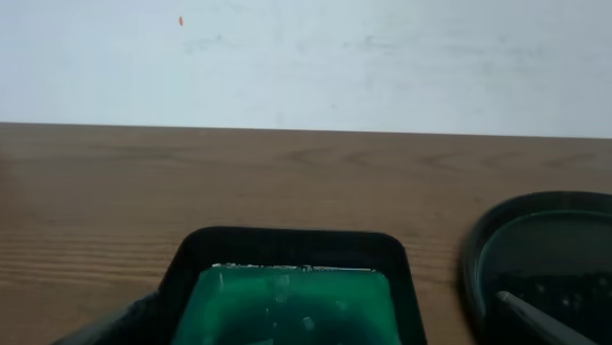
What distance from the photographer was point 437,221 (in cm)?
40.3

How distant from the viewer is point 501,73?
1.848ft

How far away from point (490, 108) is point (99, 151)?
1.996ft

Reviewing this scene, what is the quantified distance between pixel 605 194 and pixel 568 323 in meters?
0.218

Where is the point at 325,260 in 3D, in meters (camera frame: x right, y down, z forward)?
(0.018, 0.080, 0.329)

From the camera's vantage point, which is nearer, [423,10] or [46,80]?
[423,10]

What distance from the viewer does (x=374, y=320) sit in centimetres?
28.5

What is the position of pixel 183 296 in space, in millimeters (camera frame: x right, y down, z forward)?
(-99, 101, 299)

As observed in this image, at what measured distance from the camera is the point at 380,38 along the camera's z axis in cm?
54.5

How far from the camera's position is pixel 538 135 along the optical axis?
610 mm

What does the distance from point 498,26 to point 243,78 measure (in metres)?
0.394

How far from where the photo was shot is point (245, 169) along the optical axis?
49.9cm

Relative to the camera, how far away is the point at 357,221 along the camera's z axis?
401mm

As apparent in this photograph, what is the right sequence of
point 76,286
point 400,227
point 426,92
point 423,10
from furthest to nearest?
1. point 426,92
2. point 423,10
3. point 400,227
4. point 76,286

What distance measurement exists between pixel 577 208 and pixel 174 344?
1.468 ft

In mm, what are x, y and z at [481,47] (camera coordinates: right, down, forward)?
(269, -191, 546)

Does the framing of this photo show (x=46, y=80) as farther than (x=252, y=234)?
Yes

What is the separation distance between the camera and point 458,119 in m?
0.601

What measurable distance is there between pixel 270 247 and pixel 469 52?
1.448ft

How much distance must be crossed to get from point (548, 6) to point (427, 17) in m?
0.179

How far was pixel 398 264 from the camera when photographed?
1.022 ft

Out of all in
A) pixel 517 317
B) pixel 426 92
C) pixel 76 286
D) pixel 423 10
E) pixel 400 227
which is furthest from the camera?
pixel 426 92

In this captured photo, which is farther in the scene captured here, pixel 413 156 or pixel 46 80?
pixel 46 80
